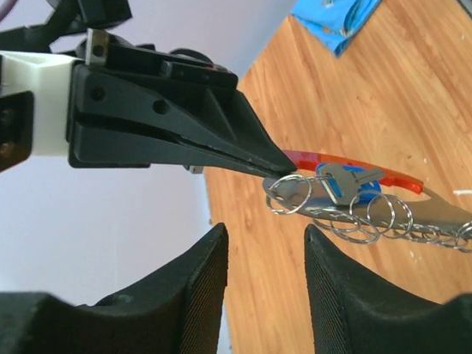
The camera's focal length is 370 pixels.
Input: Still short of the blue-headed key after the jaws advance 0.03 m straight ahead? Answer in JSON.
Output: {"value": true}
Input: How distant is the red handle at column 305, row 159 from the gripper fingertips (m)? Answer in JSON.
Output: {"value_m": 0.091}
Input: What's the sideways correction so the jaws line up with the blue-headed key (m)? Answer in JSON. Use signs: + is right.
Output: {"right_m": 0.046}
